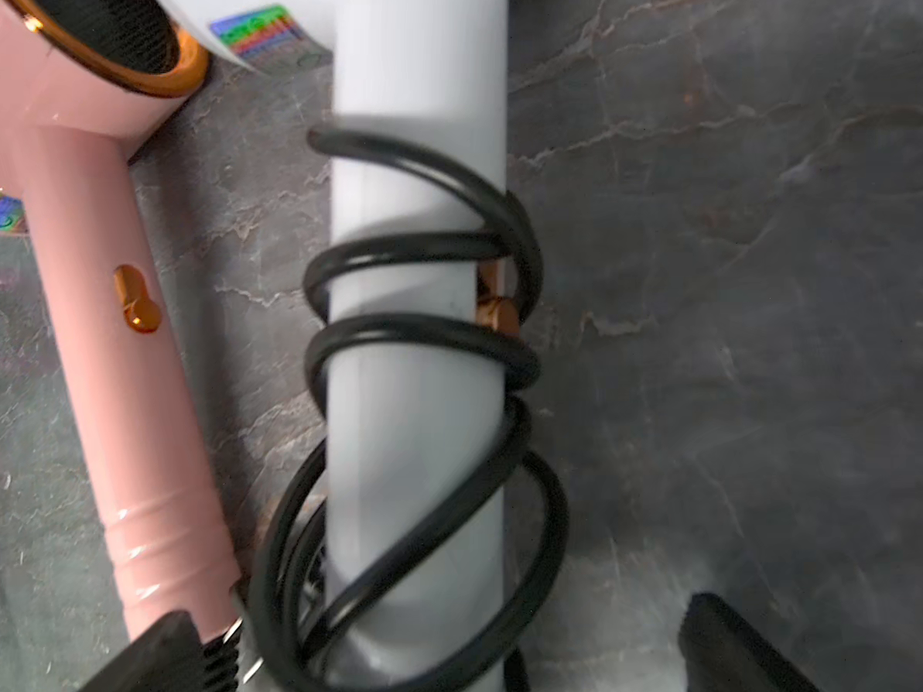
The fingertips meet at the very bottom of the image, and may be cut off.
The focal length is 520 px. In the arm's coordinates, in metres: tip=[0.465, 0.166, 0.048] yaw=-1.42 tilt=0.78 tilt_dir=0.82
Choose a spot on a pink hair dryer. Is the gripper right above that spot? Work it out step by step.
Pink hair dryer: at (39, 65)
Spot straight below the gripper: (436, 652)
Offset right in the image: about -0.120 m
Offset up in the image: about 0.135 m
Image right, in the arm's axes = (cos(yaw), sin(yaw)) = (cos(-1.42), sin(-1.42)) = (0.150, -0.989)
Image up, in the arm's axes = (-sin(yaw), cos(yaw)) = (0.989, 0.150)
Move = offset right * image right + offset up * image up = -0.120 * (0.150, -0.989) + 0.135 * (0.989, 0.150) = (0.116, 0.139) m
New position = tip + move = (0.465, 0.166) + (0.116, 0.139) = (0.581, 0.305) m
Length of the move = sqrt(0.116^2 + 0.139^2) = 0.181 m
Lined up (within 0.02 m)? 0.181 >= 0.02, so no
